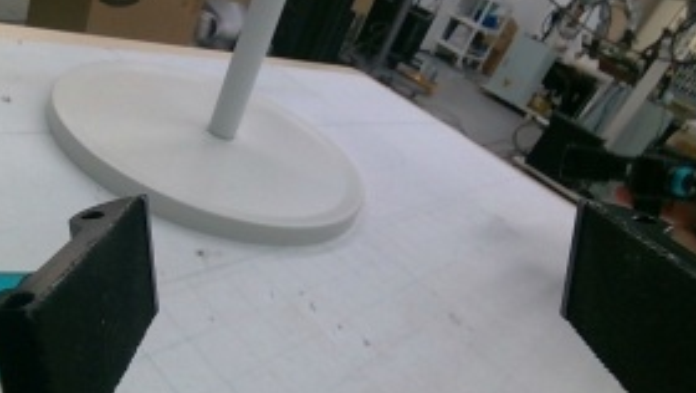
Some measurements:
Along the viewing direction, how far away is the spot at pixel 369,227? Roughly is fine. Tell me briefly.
That's 14in.
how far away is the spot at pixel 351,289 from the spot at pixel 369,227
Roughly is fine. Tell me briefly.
3in
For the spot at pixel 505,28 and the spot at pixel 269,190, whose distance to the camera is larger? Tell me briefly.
The spot at pixel 505,28, by depth.
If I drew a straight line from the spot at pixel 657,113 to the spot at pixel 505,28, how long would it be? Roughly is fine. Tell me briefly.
Around 74in, point to point.
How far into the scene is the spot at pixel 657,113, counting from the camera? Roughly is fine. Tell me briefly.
Depth: 126in.
